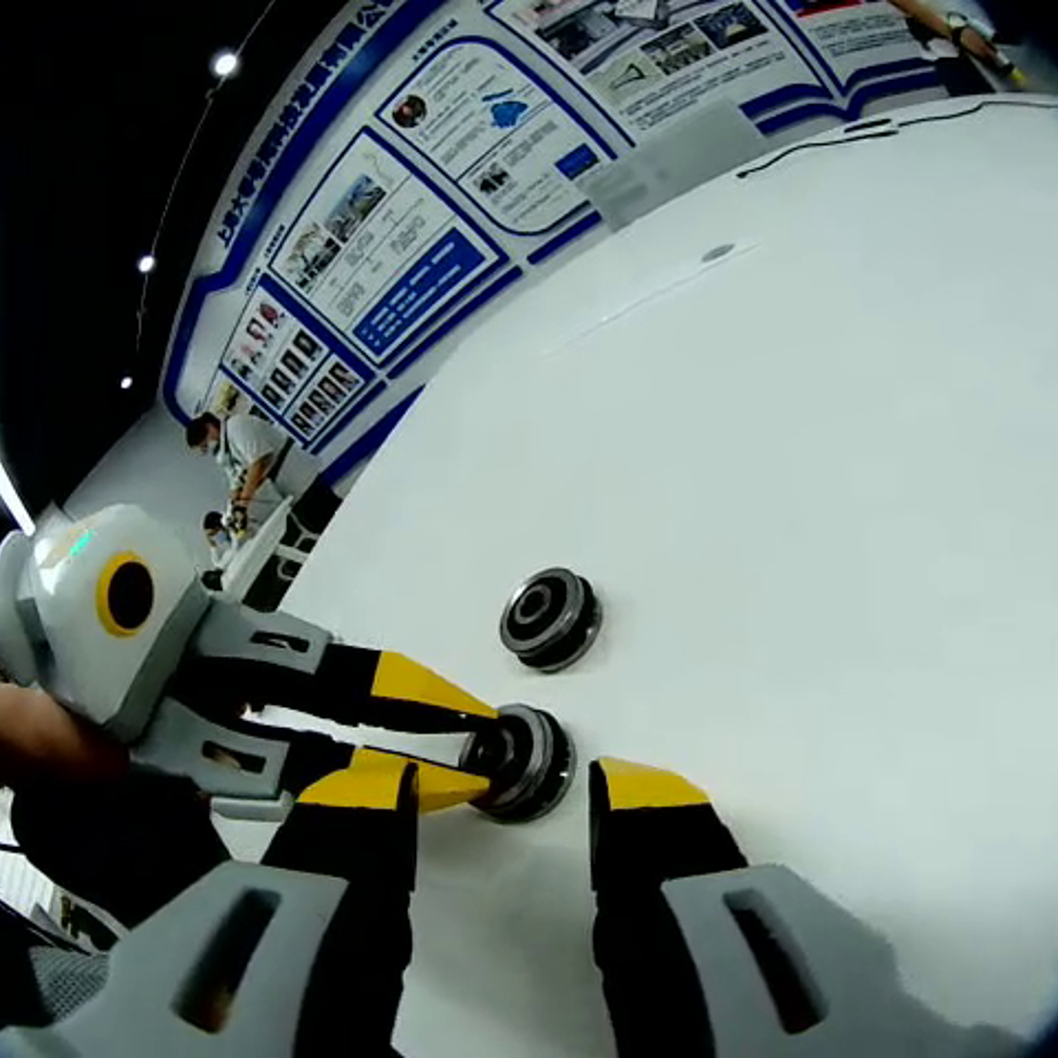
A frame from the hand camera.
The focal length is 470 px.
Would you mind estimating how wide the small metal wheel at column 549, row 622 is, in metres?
about 0.040 metres

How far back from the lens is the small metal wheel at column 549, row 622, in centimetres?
about 18.4 centimetres

